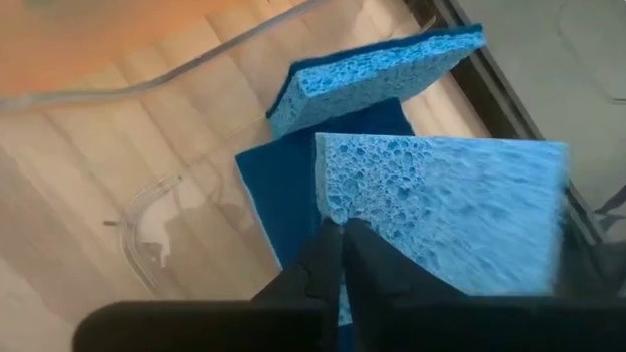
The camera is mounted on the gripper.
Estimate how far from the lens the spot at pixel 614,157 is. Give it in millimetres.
Roughly 223 mm.

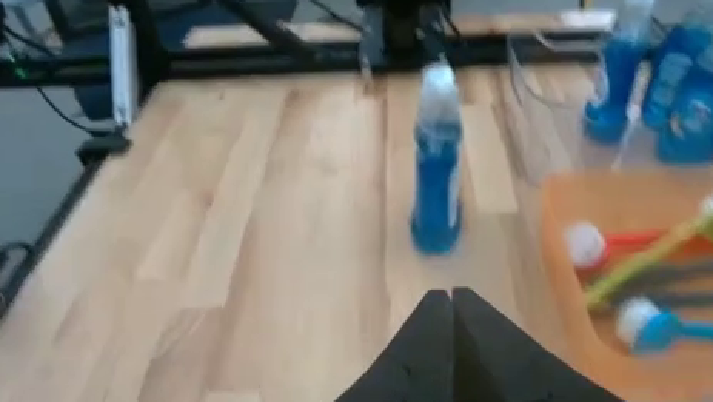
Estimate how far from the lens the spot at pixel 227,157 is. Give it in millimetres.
Roughly 608 mm.

